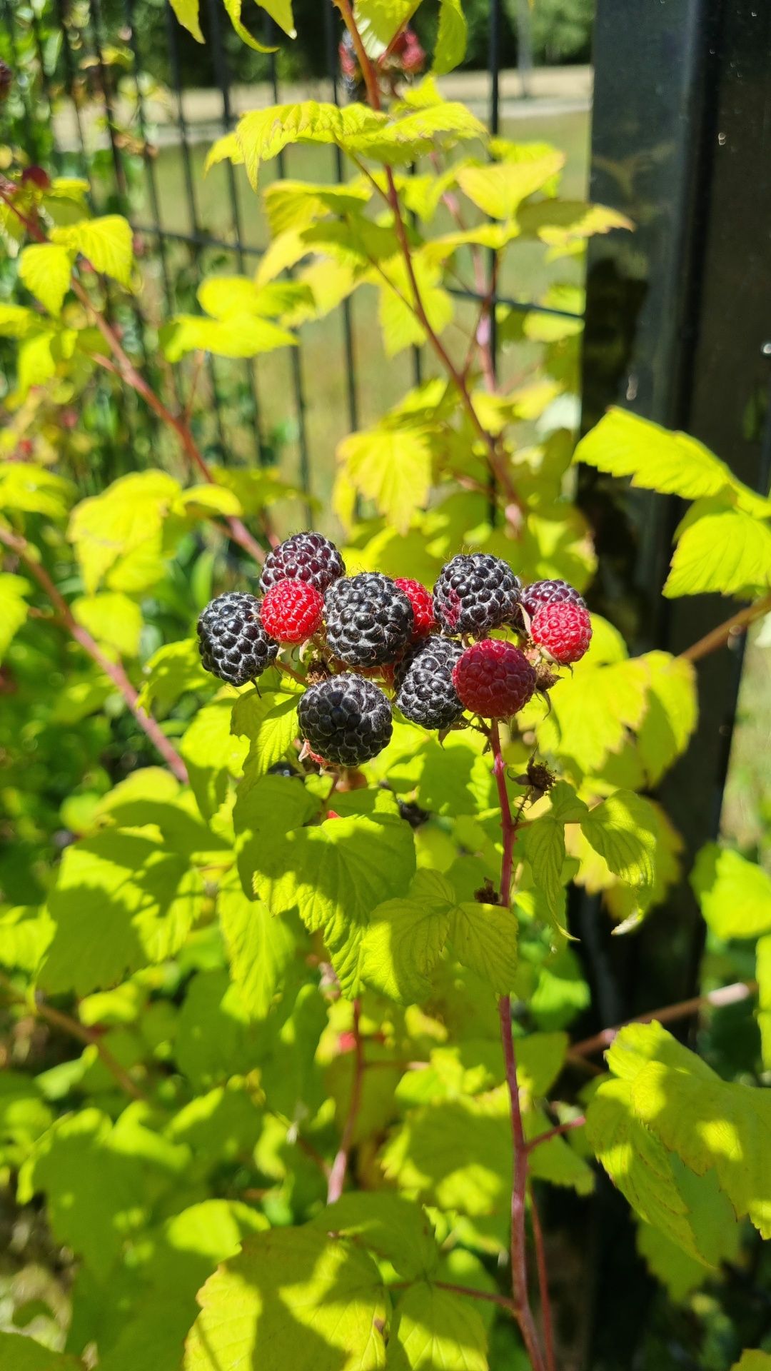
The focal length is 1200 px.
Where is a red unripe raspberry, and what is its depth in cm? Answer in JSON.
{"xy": [494, 679], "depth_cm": 17.9}
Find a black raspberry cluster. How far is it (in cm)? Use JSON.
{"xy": [392, 643], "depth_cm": 18.8}
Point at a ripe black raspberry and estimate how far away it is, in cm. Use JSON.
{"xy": [430, 683], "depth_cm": 18.7}
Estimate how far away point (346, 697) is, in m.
0.18
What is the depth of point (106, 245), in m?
0.27
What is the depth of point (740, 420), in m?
0.27
